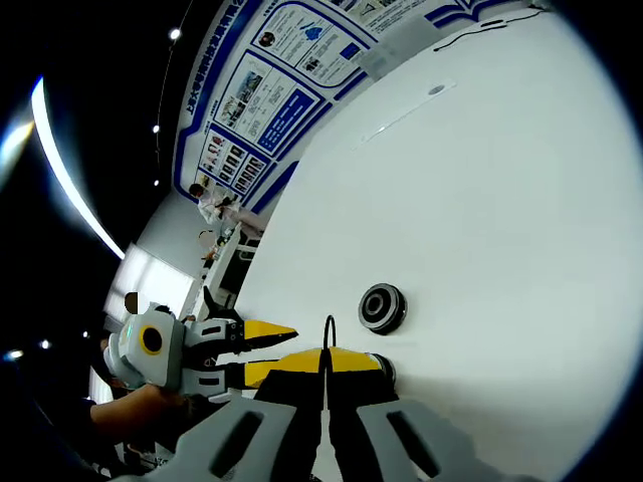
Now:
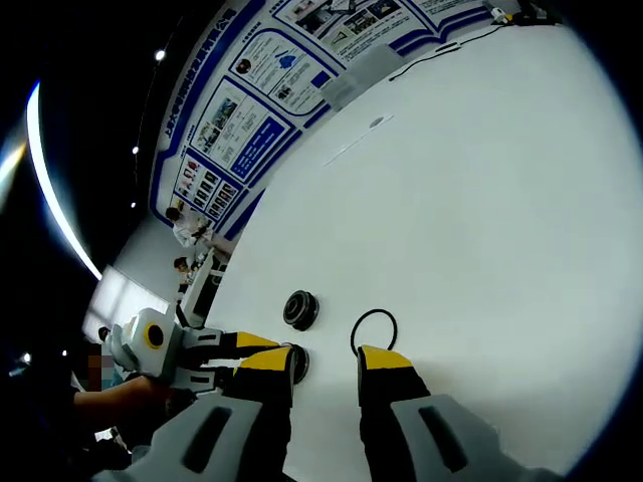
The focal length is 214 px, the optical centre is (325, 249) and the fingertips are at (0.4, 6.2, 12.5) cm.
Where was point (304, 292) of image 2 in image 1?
[389, 286]
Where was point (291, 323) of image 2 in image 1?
[374, 327]
